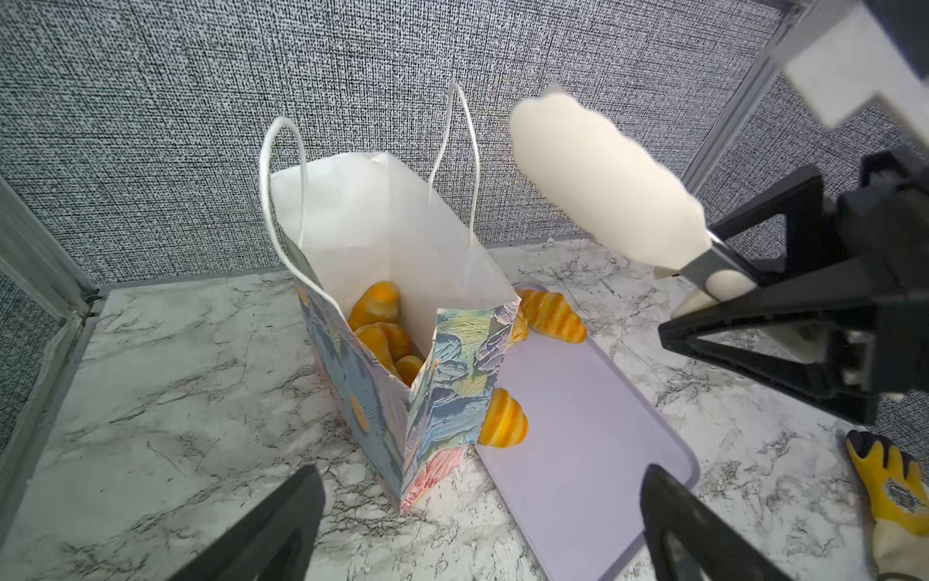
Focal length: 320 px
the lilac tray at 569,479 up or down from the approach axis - Down
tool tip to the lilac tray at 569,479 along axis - 0.205 m
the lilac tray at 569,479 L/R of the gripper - Right
